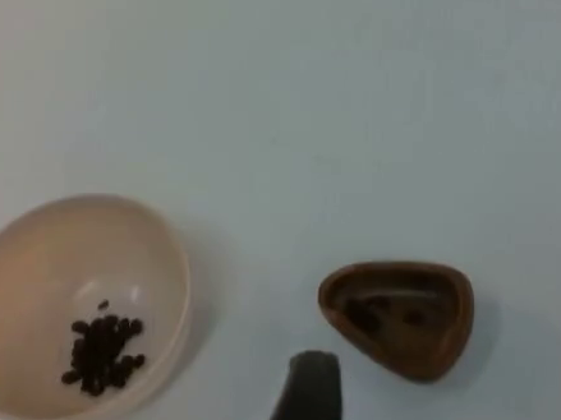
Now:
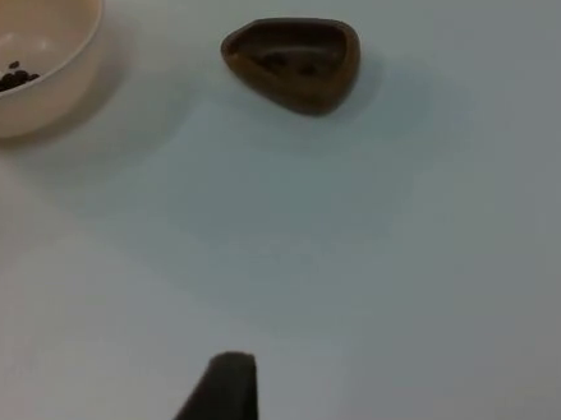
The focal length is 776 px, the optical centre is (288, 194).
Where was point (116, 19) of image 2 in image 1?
[205, 241]
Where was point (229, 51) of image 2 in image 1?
[327, 303]
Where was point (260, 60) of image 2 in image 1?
[361, 307]
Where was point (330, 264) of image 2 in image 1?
out of view
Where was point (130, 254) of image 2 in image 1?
out of view
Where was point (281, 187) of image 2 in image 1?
out of view
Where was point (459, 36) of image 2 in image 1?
out of view
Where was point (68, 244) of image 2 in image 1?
out of view
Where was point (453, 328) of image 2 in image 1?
out of view
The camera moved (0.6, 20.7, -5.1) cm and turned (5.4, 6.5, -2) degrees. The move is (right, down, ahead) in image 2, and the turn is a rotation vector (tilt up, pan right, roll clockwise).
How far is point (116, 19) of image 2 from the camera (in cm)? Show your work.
In image 1: (205, 241)
Lens distortion: small
With the camera's turn undone = (205, 241) rotated by (-5.4, -6.5, 2) degrees = (110, 312)
Shift in y = 312 - 19 = 293 px
Pixels from centre = 312 - 194 = 118 px
Depth = (focal length × move down - pixels from centre × move ahead) / shift = (776 × 20.7 - 118 × (-5.1)) / 293 = (16063.2 - (-601.8)) / 293 = 16665 / 293 = 56.9 cm
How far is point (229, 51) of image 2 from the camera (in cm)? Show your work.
In image 1: (327, 303)
Lens distortion: small
With the camera's turn undone = (327, 303) rotated by (-5.4, -6.5, 2) degrees = (234, 379)
Shift in y = 379 - 51 = 328 px
Pixels from centre = 379 - 194 = 185 px
Depth = (focal length × move down - pixels from centre × move ahead) / shift = (776 × 20.7 - 185 × (-5.1)) / 328 = (16063.2 - (-943.5)) / 328 = 17006.7 / 328 = 51.8 cm
